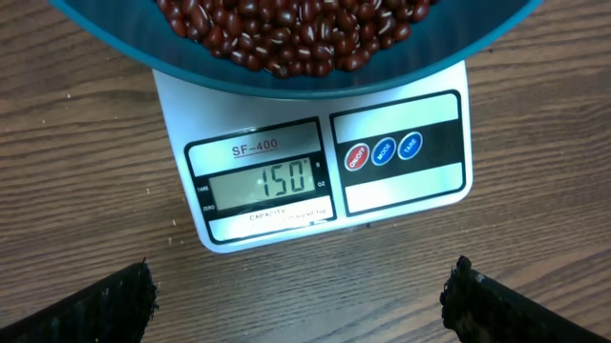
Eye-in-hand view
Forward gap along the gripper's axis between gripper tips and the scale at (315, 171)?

Projected onto the approach axis, the distance from the fingertips to the scale at (315, 171) comes to 7.4cm.

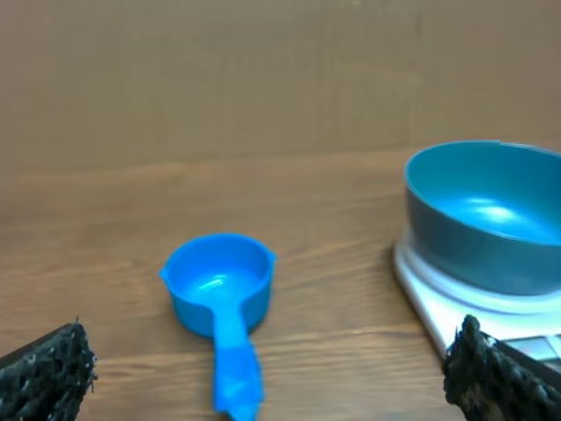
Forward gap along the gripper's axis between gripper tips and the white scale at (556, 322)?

Projected onto the approach axis, the distance from the fingertips to the white scale at (556, 322) comes to 14.4cm.

